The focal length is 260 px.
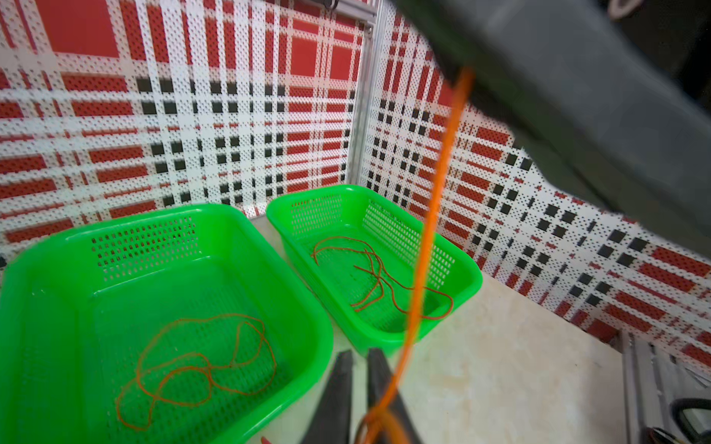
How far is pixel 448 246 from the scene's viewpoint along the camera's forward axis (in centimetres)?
48.3

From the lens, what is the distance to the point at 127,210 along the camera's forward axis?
0.481 m

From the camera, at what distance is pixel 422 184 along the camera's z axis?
722 millimetres

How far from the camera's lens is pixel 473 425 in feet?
1.081

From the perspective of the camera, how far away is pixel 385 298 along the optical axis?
1.557 ft

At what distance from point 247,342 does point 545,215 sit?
614mm

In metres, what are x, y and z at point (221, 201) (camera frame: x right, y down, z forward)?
(-0.316, -0.045, 0.607)

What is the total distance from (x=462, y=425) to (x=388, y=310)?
0.582 ft

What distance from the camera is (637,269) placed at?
47.4cm

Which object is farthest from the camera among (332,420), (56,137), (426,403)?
(56,137)

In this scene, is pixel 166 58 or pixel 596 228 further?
pixel 596 228

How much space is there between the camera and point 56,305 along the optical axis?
12.96 inches

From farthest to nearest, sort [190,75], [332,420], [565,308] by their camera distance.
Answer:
[565,308] > [190,75] > [332,420]

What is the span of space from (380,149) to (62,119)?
650 mm

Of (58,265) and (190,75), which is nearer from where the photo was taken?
(58,265)

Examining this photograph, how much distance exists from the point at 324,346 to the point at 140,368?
24.0 centimetres

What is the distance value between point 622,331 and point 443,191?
44.8cm

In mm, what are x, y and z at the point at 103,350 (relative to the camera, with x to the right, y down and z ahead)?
(-322, 154, 332)

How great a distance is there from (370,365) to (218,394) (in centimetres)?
32.3

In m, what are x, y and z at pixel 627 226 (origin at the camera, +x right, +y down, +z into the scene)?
(0.502, 0.008, 0.466)

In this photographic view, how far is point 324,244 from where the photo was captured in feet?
1.897

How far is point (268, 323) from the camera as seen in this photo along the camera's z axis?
39.6 centimetres

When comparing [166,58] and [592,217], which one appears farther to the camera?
[592,217]
